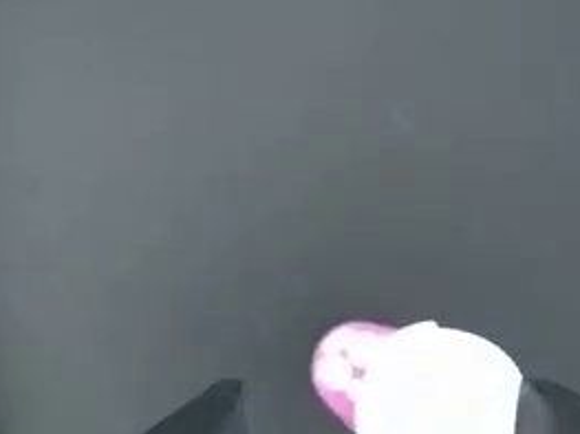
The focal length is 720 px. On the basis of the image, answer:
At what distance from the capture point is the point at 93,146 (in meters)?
0.16

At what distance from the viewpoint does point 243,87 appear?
15.9cm

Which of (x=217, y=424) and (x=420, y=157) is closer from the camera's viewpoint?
(x=217, y=424)

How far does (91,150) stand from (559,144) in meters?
0.10

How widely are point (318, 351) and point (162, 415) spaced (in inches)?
1.52

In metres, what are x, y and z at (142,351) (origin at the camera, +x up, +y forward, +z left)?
(-0.030, 0.160, 0.033)

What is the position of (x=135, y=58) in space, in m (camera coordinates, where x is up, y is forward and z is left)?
(0.034, 0.160, 0.033)

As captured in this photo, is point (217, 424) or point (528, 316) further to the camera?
point (528, 316)

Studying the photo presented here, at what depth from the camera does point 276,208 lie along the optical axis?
15.8 cm

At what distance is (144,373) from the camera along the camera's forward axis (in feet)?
0.52

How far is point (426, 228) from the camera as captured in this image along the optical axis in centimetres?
15.7

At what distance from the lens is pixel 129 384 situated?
0.16 metres

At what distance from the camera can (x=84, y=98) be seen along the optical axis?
0.16m

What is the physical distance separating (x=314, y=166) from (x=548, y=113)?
0.171 ft

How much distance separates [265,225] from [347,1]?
51 mm

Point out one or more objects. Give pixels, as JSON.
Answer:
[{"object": "pink bottle", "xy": [413, 402]}]

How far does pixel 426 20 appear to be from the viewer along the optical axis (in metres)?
0.16
